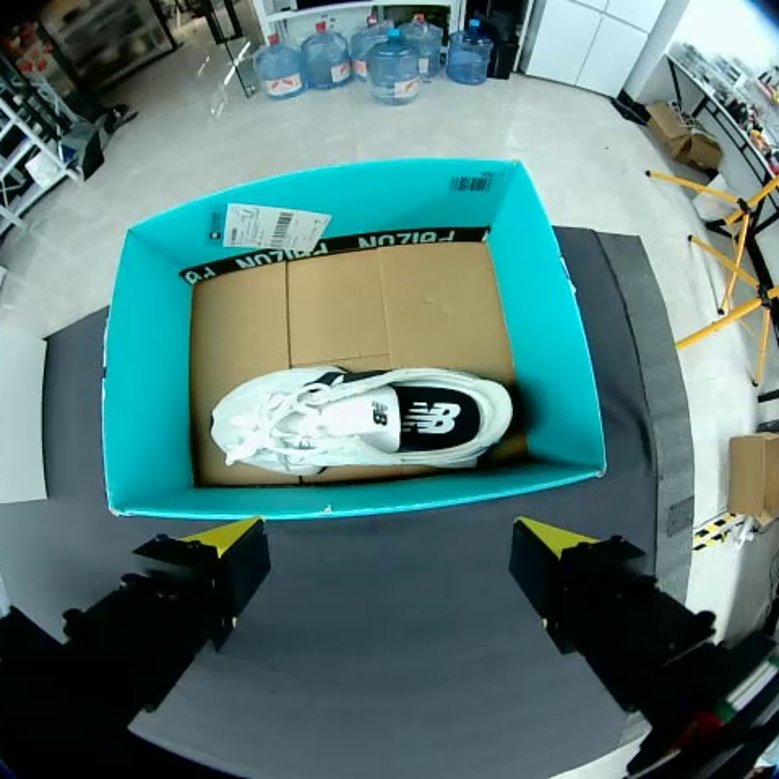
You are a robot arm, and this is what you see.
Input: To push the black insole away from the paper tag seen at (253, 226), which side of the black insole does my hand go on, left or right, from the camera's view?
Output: left
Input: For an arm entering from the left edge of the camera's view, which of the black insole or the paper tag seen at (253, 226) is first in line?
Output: the paper tag
